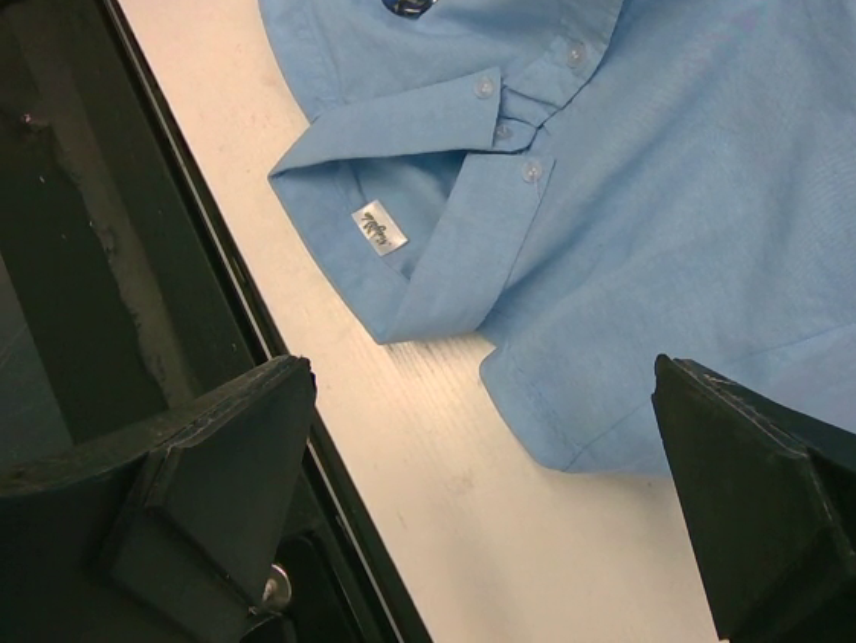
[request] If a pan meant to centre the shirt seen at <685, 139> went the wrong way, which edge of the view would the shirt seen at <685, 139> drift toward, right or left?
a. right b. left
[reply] a. right
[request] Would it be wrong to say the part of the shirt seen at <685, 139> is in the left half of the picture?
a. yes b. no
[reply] a. yes
